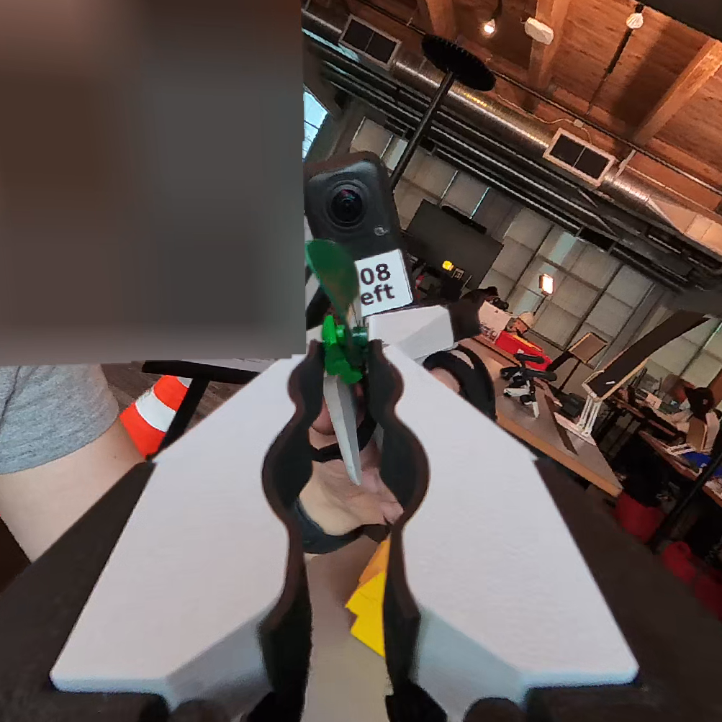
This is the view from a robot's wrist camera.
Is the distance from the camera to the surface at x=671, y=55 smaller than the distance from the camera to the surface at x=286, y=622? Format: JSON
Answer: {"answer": false}
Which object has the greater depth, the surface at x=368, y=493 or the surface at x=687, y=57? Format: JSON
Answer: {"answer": "surface at x=687, y=57"}
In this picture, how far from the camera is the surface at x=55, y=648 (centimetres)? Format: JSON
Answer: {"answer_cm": 6.4}
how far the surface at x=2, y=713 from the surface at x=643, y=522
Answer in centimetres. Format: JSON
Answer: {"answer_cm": 503.0}
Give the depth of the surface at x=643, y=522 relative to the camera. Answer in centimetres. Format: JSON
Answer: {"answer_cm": 440.6}
